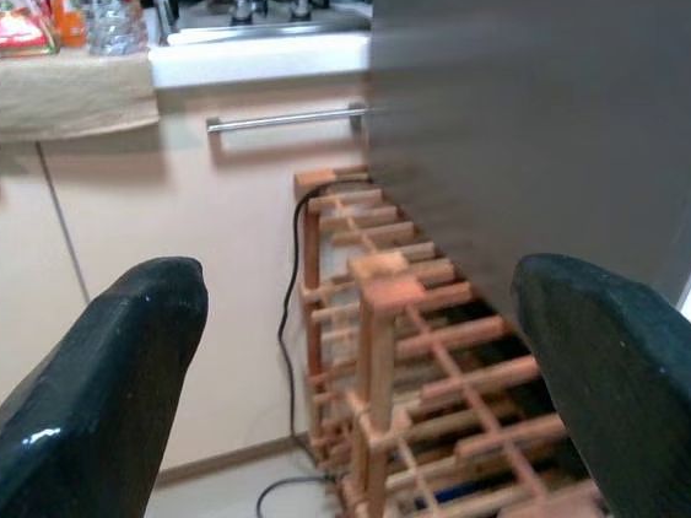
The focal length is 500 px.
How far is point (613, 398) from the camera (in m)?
0.07
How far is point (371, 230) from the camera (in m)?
0.55
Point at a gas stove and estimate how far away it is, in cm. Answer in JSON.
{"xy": [199, 14], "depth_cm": 68.8}
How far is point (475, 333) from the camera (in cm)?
40.6
